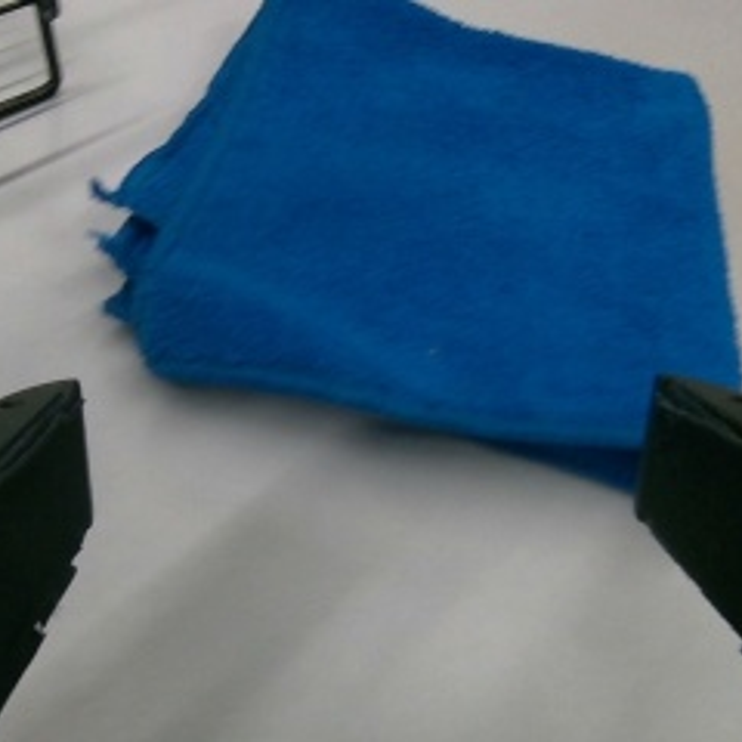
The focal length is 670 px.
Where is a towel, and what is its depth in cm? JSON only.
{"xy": [443, 233], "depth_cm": 17.9}
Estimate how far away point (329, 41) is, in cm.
21.7
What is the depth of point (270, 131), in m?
0.193
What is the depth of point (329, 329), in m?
0.154
